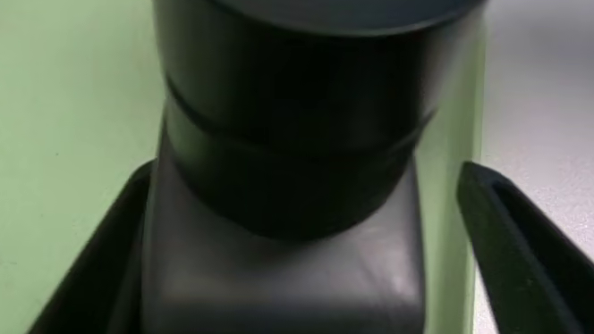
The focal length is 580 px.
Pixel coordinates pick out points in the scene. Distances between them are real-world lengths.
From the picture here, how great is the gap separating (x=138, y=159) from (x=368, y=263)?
129 millimetres

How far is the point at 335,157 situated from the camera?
0.066 metres

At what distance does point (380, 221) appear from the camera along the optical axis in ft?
0.278

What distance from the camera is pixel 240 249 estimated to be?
8.1cm

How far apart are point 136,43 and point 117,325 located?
0.522ft

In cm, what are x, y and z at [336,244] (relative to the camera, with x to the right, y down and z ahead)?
(0.6, 1.1, 8.2)

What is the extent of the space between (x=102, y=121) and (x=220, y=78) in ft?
0.499

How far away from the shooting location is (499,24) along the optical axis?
0.831ft

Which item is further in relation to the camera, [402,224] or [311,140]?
[402,224]

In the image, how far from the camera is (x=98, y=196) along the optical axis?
18.3cm

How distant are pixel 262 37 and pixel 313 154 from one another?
1.7cm

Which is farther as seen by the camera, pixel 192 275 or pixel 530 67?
pixel 530 67

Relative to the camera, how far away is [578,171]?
0.214 m

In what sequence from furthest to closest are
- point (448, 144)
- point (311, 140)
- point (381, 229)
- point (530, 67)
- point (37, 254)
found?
point (530, 67) → point (448, 144) → point (37, 254) → point (381, 229) → point (311, 140)

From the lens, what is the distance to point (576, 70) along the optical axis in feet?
0.797

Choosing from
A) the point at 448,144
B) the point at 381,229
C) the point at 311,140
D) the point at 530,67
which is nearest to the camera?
the point at 311,140

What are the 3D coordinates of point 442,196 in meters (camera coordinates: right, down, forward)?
(0.049, 0.010, 0.199)

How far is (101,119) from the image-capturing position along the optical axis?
20.0cm

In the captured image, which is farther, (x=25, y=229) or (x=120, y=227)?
(x=25, y=229)

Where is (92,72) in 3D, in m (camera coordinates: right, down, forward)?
(-0.075, -0.035, 0.211)

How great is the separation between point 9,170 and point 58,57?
0.167 ft

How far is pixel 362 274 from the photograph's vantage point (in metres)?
0.080
